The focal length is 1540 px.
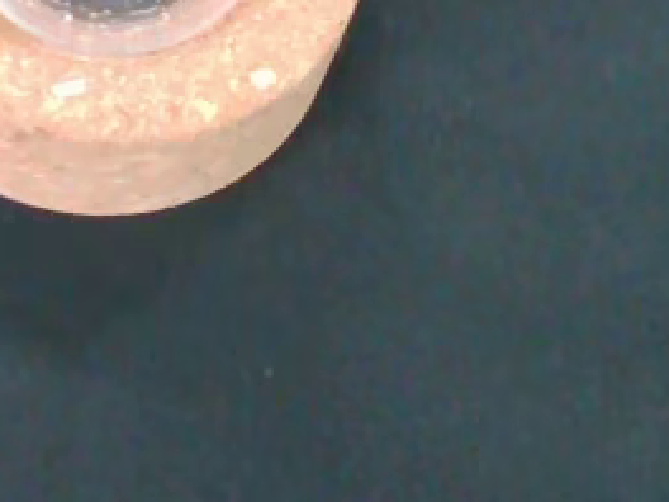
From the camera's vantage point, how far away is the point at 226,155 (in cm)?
23.0

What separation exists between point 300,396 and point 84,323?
0.112ft

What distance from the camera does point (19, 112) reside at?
0.209 meters

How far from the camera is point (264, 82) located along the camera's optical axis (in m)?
0.219

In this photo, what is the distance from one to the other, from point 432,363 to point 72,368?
5.5 cm

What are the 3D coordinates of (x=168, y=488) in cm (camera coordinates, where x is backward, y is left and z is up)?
(-22.5, 2.4, -3.4)

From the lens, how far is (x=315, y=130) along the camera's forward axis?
0.823ft

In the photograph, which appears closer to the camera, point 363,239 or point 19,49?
point 19,49

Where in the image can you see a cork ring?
(102,128)

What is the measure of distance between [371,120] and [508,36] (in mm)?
30

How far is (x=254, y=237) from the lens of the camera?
24.2 centimetres

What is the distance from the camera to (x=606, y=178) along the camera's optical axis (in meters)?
0.259

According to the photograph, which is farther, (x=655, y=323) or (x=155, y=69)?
(x=655, y=323)

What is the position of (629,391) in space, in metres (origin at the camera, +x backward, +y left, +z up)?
(-0.246, -0.045, -0.021)

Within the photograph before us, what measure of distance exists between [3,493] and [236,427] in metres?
0.035

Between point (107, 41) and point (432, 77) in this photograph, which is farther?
point (432, 77)

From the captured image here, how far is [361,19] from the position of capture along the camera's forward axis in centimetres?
26.1

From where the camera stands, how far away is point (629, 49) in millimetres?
269
